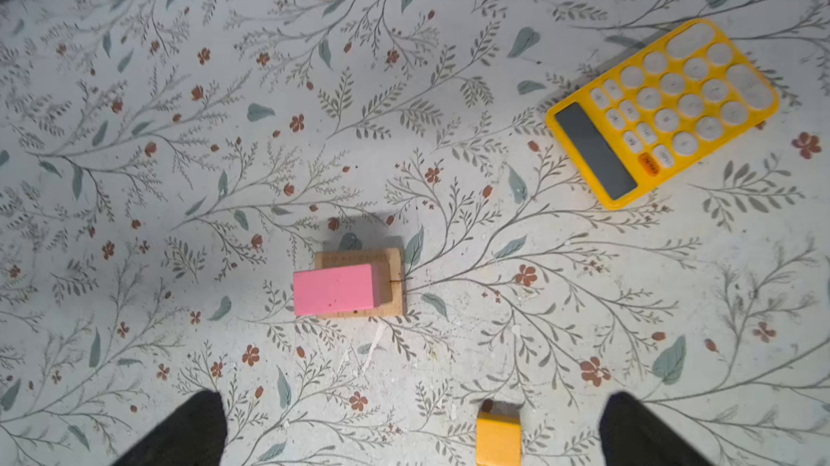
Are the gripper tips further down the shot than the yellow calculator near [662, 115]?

Yes.

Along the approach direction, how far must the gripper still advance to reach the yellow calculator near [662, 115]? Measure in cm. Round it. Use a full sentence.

Along where the gripper points, the separation between its tips and the yellow calculator near [662, 115] is 21 centimeters.

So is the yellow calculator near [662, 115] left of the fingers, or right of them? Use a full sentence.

Relative to my fingers, the yellow calculator near [662, 115] is on my right.

